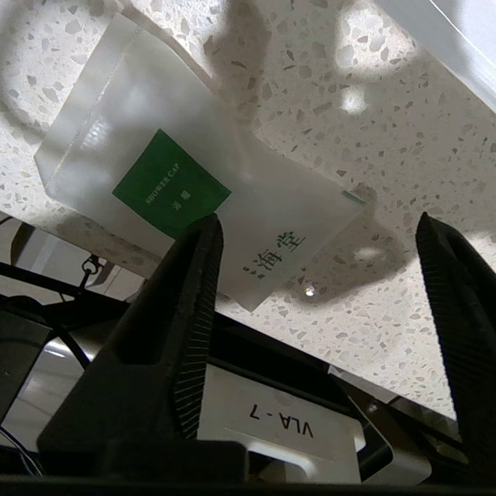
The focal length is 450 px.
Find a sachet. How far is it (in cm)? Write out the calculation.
Pixel: (173, 178)
Endpoints: (70, 94), (323, 244)
Apparent span = √((323 − 70)² + (244 − 94)²) = 294 px
Real span ≈ 9.3 cm
Depth = focal length × real span ÷ apparent span = 450 × 9.3 ÷ 294 = 14.2 cm
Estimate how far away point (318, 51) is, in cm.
13.6
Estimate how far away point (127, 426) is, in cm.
7.2
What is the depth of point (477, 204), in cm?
17.3
